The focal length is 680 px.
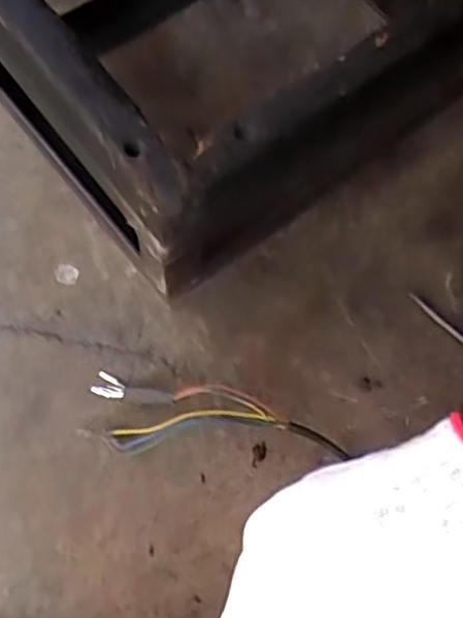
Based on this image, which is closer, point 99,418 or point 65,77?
point 65,77

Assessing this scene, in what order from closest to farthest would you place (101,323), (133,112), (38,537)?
(133,112) → (38,537) → (101,323)

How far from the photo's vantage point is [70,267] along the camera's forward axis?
1.664ft

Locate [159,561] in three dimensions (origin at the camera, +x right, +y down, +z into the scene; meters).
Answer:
(-0.045, 0.157, 0.444)

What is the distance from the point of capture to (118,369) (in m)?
0.48

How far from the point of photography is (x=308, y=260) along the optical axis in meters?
0.52

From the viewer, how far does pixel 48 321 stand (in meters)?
0.49

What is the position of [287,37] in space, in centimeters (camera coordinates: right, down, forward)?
(5.0, -24.4, 59.4)

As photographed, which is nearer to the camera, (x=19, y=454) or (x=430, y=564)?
(x=430, y=564)

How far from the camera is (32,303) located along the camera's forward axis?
49.7cm

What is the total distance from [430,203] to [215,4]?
0.27 metres

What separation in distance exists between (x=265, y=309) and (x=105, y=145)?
19.1cm

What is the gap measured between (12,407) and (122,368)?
0.08 m

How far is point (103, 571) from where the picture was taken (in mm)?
442

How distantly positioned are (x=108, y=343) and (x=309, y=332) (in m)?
0.15

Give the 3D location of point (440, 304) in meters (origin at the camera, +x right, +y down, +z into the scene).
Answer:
(0.159, -0.004, 0.518)

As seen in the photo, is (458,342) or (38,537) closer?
(38,537)

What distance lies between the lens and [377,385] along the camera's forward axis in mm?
503

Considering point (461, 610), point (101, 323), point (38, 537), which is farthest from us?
point (101, 323)

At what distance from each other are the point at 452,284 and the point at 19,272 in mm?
328

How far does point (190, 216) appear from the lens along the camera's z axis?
14.34 inches

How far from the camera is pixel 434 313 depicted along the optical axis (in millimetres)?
511

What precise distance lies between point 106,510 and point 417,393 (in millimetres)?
231
